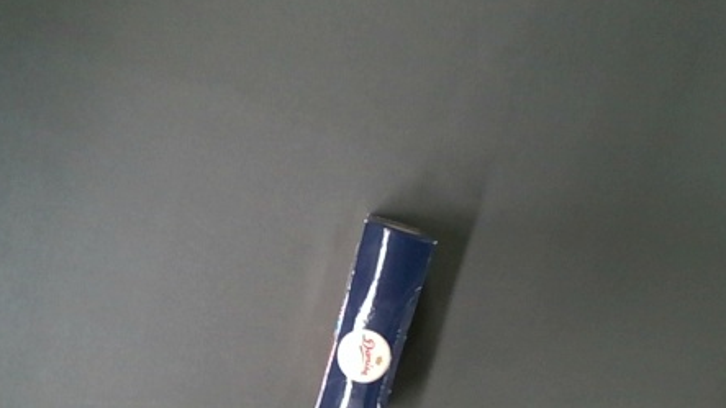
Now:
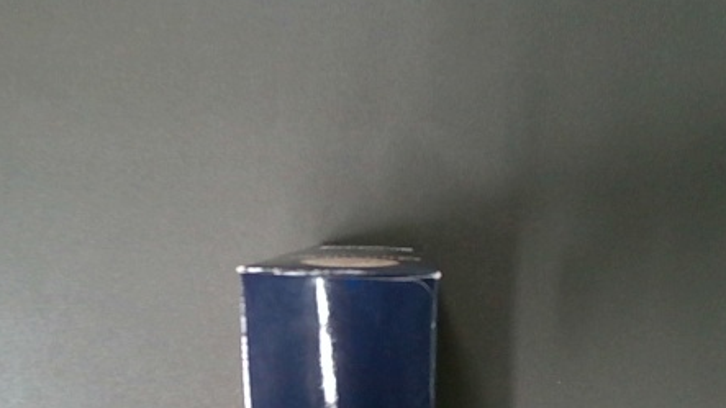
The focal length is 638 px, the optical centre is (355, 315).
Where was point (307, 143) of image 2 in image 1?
[377, 160]
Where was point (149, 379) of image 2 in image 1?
[258, 259]
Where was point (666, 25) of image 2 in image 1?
[565, 153]
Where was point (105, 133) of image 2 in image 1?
[272, 124]
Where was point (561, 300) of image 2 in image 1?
[481, 273]
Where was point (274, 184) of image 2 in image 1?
[354, 175]
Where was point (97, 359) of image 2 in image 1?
[231, 242]
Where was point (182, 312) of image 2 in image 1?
[286, 228]
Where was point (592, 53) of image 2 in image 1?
[528, 156]
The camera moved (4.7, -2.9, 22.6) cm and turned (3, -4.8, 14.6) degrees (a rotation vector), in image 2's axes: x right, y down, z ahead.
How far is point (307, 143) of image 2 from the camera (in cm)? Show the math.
In image 1: (377, 160)
Lens distortion: small
With the camera's turn undone = (377, 160) rotated by (-3, 4.8, -14.6) degrees = (394, 187)
Parallax in x = 394 − 307 = 87 px
Pixels from centre = 394 − 355 = 39 px
Depth = (focal length × move right − pixels from centre × move ahead) / parallax = (638 × 4.7 − 39 × 22.6) / 87 = (2998.6 − 881.4) / 87 = 2117.2 / 87 = 24.3 cm
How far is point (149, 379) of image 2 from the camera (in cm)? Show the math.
In image 1: (258, 259)
Lens distortion: small
With the camera's turn undone = (258, 259) rotated by (-3, 4.8, -14.6) degrees = (305, 312)
Parallax in x = 305 − 149 = 156 px
Pixels from centre = 305 − 355 = -50 px
Depth = (focal length × move right − pixels from centre × move ahead) / parallax = (638 × 4.7 − (-50) × 22.6) / 156 = (2998.6 − (-1130)) / 156 = 4128.6 / 156 = 26.5 cm
